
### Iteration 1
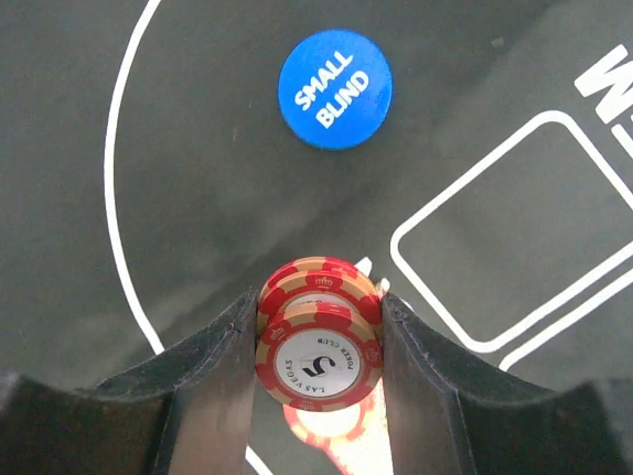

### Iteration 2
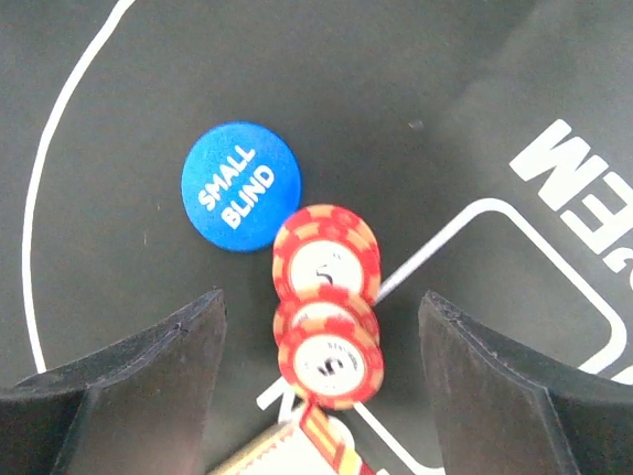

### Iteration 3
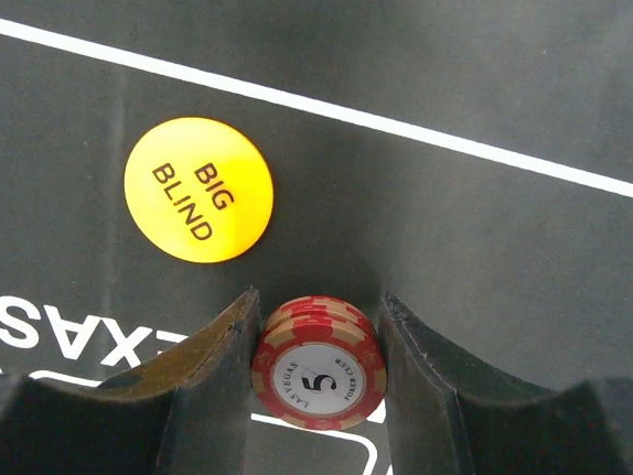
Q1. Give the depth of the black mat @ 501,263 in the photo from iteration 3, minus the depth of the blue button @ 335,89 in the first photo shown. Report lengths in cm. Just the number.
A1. -3.1

